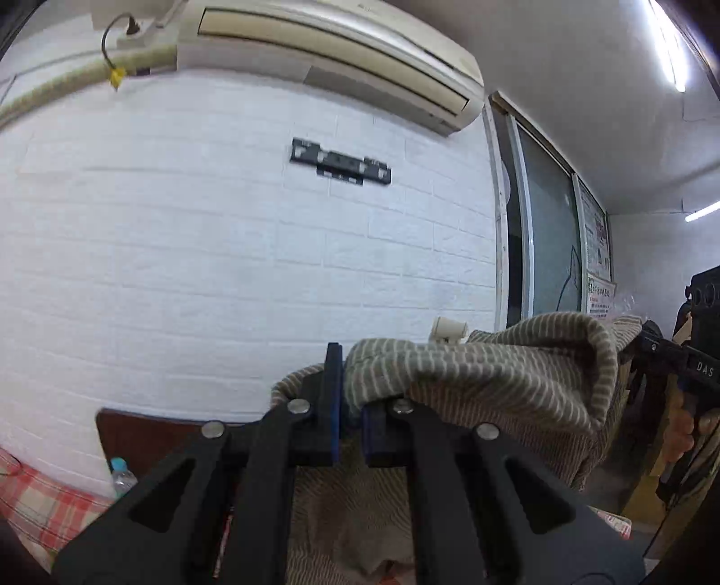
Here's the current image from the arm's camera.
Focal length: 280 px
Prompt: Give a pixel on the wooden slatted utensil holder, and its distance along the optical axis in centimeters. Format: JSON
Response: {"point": null, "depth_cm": null}

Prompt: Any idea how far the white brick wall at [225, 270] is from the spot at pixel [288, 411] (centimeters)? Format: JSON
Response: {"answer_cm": 45.1}

